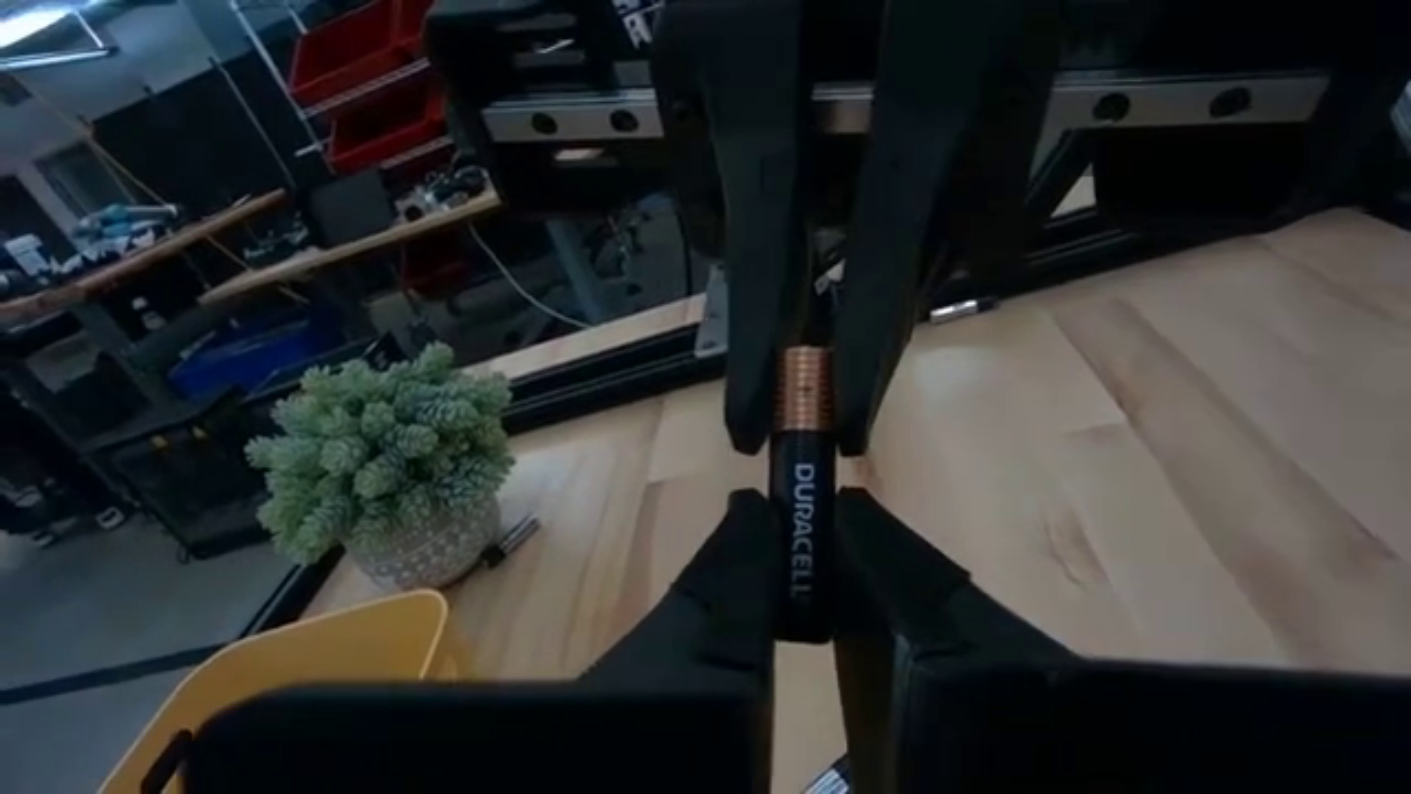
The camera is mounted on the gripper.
the black-and-copper Duracell battery distance from lens (cm): 10.1
length (the black-and-copper Duracell battery) (cm): 4.1
